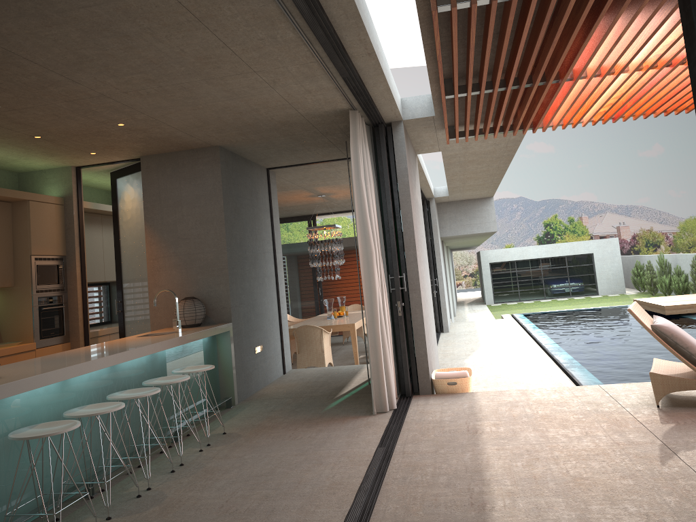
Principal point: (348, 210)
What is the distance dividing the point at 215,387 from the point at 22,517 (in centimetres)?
311

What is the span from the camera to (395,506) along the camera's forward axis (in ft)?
11.4

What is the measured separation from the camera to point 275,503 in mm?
3626

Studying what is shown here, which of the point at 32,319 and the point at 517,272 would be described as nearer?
the point at 32,319

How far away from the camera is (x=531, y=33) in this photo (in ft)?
13.9

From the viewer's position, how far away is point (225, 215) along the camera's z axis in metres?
6.99

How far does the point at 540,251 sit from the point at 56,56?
29.3m

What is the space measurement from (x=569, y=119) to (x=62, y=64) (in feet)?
16.4

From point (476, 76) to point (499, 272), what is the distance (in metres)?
26.9

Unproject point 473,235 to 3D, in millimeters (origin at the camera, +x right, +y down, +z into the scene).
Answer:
(3554, 706, 17025)

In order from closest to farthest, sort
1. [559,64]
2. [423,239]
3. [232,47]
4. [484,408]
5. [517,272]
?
[232,47]
[559,64]
[484,408]
[423,239]
[517,272]

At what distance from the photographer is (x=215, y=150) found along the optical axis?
23.0ft

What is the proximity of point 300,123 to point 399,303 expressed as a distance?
7.10 feet

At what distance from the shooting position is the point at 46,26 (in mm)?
3545

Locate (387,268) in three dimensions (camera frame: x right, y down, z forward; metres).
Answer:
(0.44, 0.65, 6.70)

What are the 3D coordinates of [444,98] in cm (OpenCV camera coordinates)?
(83, -97, 520)

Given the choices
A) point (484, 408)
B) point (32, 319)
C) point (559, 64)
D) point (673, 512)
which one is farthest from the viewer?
point (32, 319)

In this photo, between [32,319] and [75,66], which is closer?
[75,66]

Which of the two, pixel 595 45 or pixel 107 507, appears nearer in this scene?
pixel 107 507

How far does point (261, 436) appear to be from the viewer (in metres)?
5.24

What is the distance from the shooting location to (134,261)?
7.53 metres

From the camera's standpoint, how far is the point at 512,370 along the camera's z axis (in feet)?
28.9

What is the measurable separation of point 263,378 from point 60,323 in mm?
2499
